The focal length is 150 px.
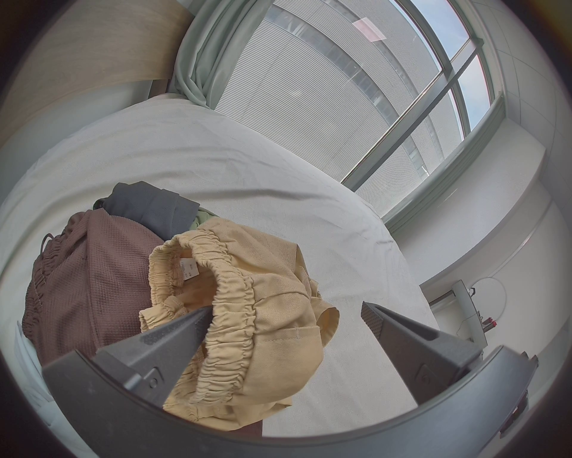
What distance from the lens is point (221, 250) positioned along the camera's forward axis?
109 millimetres

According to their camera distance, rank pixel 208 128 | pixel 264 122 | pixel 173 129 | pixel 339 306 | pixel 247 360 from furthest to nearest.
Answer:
pixel 264 122, pixel 208 128, pixel 173 129, pixel 339 306, pixel 247 360

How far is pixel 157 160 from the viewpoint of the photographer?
0.906 feet

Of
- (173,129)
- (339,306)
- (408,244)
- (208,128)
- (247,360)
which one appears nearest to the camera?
(247,360)

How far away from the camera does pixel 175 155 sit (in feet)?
1.056

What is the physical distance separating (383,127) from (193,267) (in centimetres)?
161.5

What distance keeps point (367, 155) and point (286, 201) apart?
1.227 meters

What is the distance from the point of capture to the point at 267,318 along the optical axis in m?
0.091

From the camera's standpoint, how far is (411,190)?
1.477m

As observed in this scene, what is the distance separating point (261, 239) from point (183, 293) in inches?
4.44

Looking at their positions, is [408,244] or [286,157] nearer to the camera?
[286,157]

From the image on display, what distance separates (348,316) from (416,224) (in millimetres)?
2057

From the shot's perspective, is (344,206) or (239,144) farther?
(344,206)

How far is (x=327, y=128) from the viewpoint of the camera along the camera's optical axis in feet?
3.432

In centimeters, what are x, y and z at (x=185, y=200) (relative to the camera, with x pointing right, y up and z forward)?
(-16.4, 4.6, 22.4)

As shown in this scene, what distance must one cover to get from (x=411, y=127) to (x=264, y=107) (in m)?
1.213

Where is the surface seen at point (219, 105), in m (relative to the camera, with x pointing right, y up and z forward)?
(-0.435, 0.813, 0.798)

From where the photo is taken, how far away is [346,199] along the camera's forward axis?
99.4 cm

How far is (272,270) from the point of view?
0.441 ft

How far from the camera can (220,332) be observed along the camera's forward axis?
0.233 feet

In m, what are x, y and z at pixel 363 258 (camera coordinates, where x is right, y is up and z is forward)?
(0.304, -0.117, 0.561)

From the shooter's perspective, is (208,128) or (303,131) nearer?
(208,128)

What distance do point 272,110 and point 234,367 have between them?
4.001 feet
